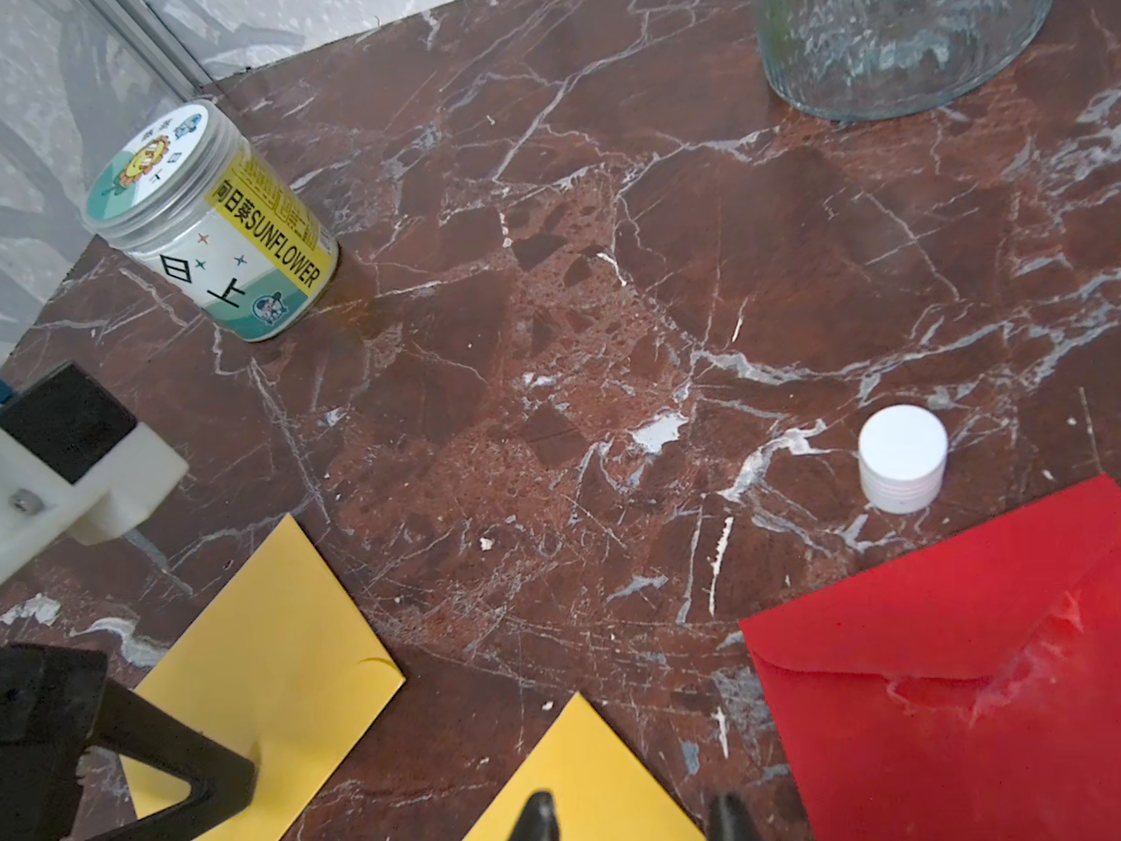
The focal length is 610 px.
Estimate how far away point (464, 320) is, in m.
0.302
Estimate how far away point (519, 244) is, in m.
0.314
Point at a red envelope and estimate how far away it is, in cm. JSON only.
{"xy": [1087, 825], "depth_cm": 14.1}
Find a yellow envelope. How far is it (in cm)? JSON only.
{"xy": [278, 674], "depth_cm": 24.2}
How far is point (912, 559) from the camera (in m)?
0.180
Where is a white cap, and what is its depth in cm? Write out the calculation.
Location: (905, 444)
Edge pixels: (903, 405), (903, 513)
Span in the image = 513 - 405 = 108 px
Real span ≈ 3.0 cm
Depth = focal length × real span / span in the image = 610 × 3.0 / 108 = 16.9 cm
